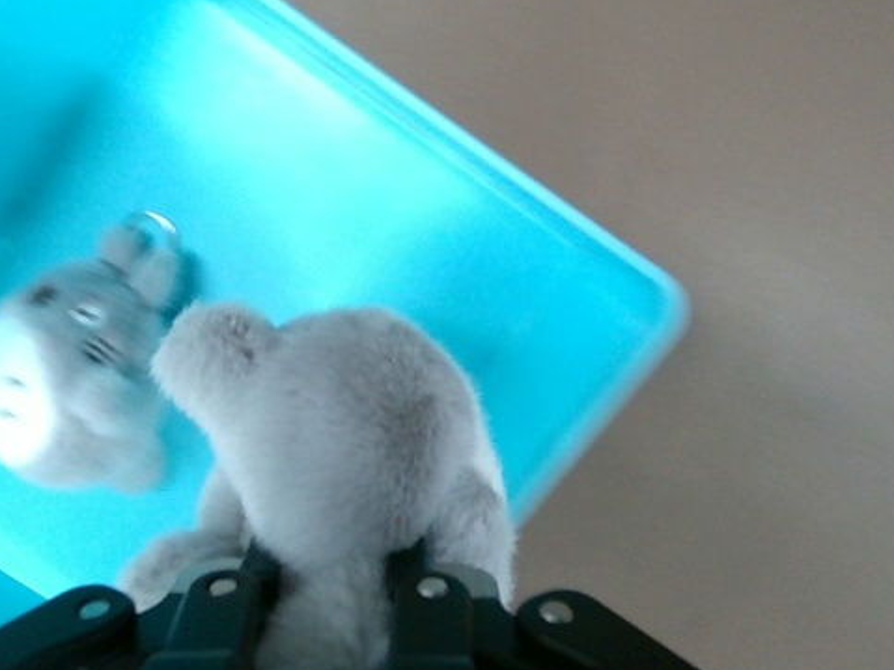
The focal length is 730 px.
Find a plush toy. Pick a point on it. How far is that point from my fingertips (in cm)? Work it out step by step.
Where the fingertips would meet: pixel (344, 559), depth ≈ 16.4 cm
Plush toy: pixel (68, 407), depth ≈ 26.7 cm
Forward = object depth - fingertip depth = 26.7 - 16.4 = 10.3 cm
Right of the fingertips ≈ -10.9 cm
Down from the fingertips ≈ -1.7 cm
Distance = √(forward² + right² + down²) = √(10.3² + (-10.9)² + (-1.7)²) = 15.1 cm
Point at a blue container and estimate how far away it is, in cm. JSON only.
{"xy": [92, 73], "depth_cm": 31.2}
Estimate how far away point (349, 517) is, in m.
0.126
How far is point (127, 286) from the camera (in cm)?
30.2
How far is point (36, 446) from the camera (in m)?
0.271
